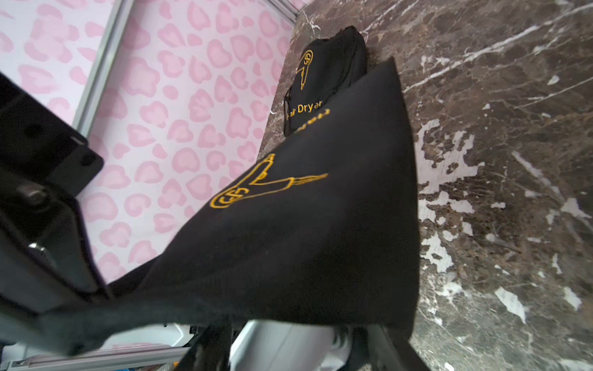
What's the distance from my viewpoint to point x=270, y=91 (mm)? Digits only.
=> 790
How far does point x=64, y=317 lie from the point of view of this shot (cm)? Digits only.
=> 7.0
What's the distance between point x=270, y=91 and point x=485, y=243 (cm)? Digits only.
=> 70.7
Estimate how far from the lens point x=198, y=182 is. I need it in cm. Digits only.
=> 69.8
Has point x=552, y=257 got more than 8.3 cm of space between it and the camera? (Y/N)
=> Y
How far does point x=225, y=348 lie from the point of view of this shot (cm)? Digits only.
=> 8.4
